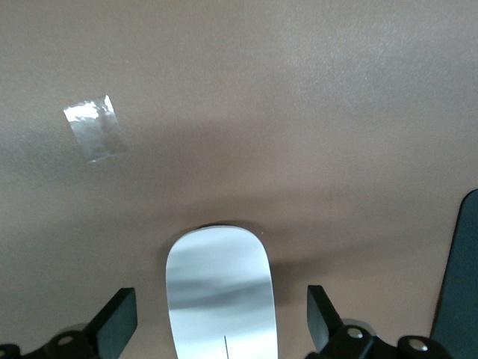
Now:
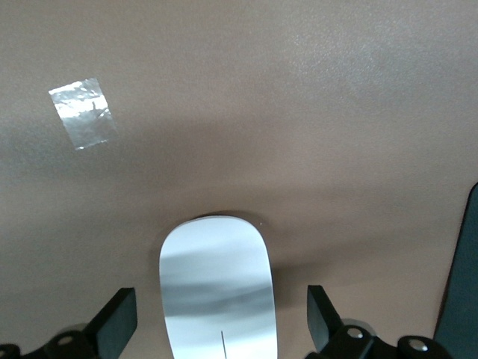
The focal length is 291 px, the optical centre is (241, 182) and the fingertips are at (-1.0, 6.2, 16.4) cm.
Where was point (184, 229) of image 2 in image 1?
[189, 238]
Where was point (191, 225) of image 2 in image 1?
[195, 234]
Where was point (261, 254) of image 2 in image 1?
[262, 261]
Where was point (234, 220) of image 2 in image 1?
[236, 229]
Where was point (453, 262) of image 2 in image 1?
[447, 267]
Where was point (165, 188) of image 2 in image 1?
[171, 199]
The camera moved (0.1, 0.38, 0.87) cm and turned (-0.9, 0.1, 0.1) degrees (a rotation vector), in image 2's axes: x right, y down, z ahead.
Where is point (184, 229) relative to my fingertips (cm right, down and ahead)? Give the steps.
Same point in image 1: (189, 238)
Lens distortion: small
With the camera's turn undone = (189, 238) rotated by (0.9, -0.1, -0.1) degrees = (189, 233)
Parallax in x = 189 - 184 = 5 px, too small to triangulate
Estimated depth ≈ 15.0 cm
Right of the camera = (x - centre x) × depth / focal length = (184 - 241) × 15.0 / 291 = -2.9 cm
Down from the camera = (y - centre y) × depth / focal length = (229 - 182) × 15.0 / 291 = 2.4 cm
From the fingertips = (right, down, depth) - fingertips = (-2.9, 2.4, 15.0) - (-1.0, 6.2, 16.4) = (-1.9, -3.8, -1.4) cm
Between the fingers? no
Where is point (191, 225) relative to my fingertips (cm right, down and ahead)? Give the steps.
Same point in image 1: (195, 234)
Lens distortion: small
With the camera's turn undone = (195, 234) rotated by (0.9, -0.1, -0.1) degrees = (195, 229)
Parallax in x = 195 - 191 = 4 px, too small to triangulate
Estimated depth ≈ 15.0 cm
Right of the camera = (x - centre x) × depth / focal length = (191 - 241) × 15.0 / 291 = -2.6 cm
Down from the camera = (y - centre y) × depth / focal length = (225 - 182) × 15.0 / 291 = 2.2 cm
From the fingertips = (right, down, depth) - fingertips = (-2.6, 2.2, 15.0) - (-1.0, 6.2, 16.4) = (-1.6, -4.0, -1.4) cm
Between the fingers? no
